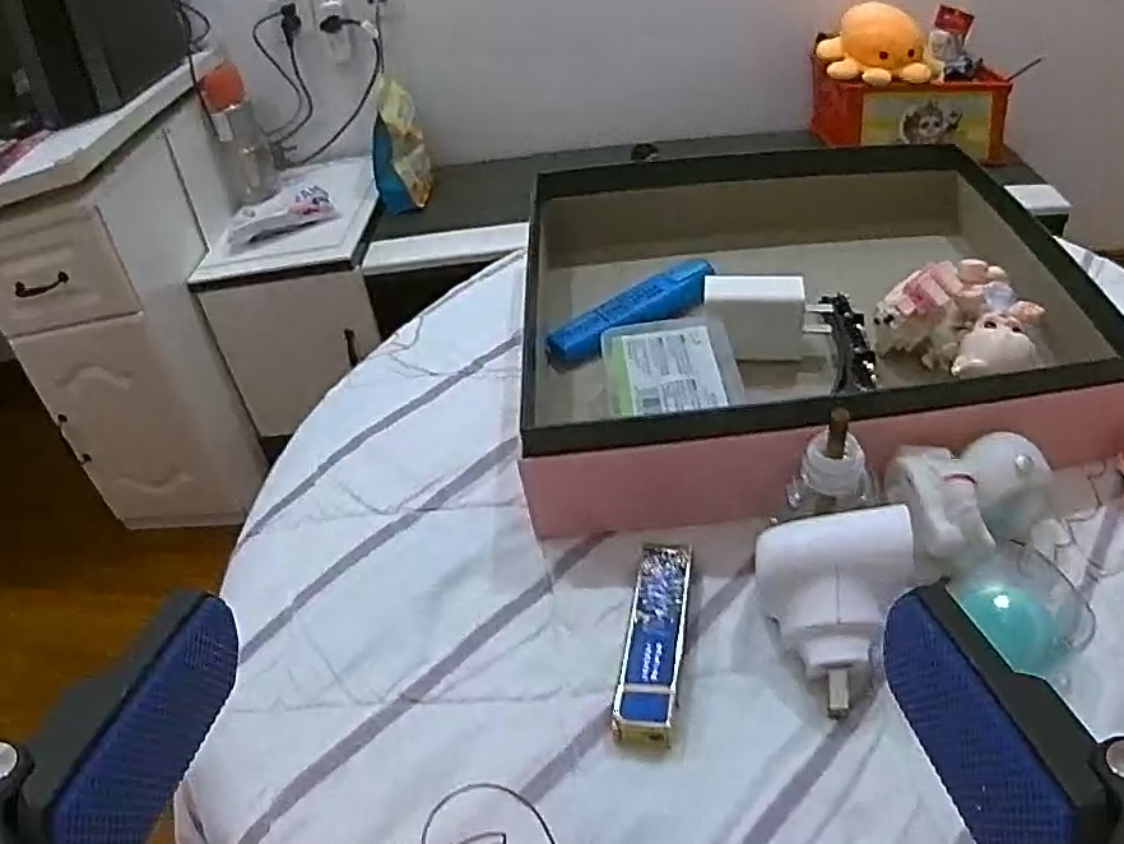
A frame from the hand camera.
The white charger block near <760, 312> is approximately five centimetres in width.
Seen from the camera, the white charger block near <760, 312> lies at a depth of thirty-six centimetres.
